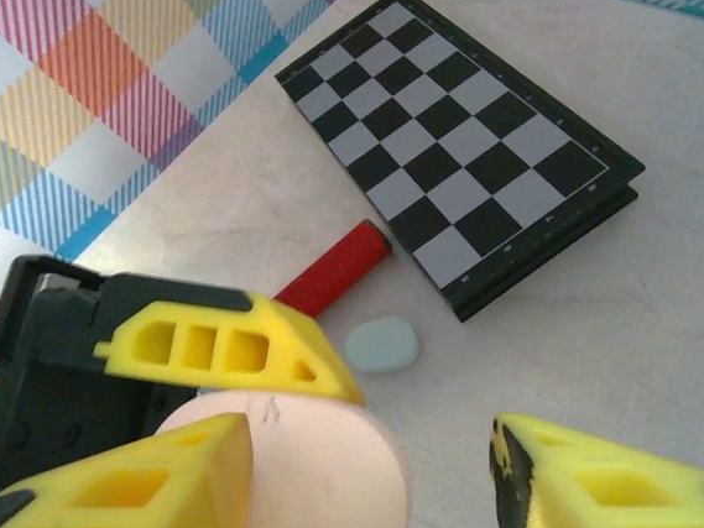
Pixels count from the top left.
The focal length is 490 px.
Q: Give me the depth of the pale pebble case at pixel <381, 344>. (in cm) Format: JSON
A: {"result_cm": 39.1}
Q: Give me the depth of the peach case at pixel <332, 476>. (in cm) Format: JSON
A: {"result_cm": 9.7}
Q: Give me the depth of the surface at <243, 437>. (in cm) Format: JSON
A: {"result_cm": 8.8}
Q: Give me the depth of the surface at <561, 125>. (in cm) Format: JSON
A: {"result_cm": 39.7}
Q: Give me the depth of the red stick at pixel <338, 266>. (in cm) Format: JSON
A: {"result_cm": 42.6}
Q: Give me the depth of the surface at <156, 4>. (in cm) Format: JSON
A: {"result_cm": 56.7}
